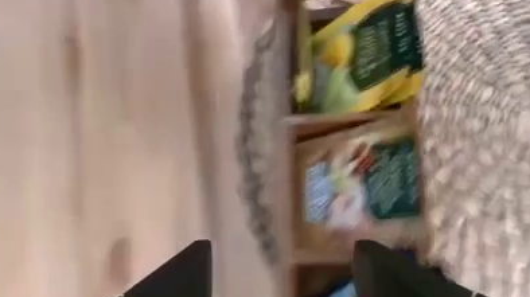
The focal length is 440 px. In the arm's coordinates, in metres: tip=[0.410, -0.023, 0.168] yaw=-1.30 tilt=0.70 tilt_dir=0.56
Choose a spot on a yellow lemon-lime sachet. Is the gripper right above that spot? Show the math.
Yellow lemon-lime sachet: pixel (365, 75)
Spot straight below the gripper: (326, 289)
Gap right in the picture ≈ 0.028 m
Gap up in the picture ≈ 0.114 m
Picture right, in the arm's axes = (cos(yaw), sin(yaw)) = (cos(-1.30), sin(-1.30)) = (0.267, -0.964)
Picture up, in the arm's axes = (-sin(yaw), cos(yaw)) = (0.964, 0.267)
Move = gap right × picture right + gap up × picture up = 0.028 × (0.267, -0.964) + 0.114 × (0.964, 0.267) = (0.117, 0.003) m
Goal = tip + move = (0.410, -0.023) + (0.117, 0.003) = (0.527, -0.020) m
Distance to move = √(0.117² + 0.003²) = 0.117 m
Lined up (within 0.02 m)? 0.117 ≥ 0.02, so no
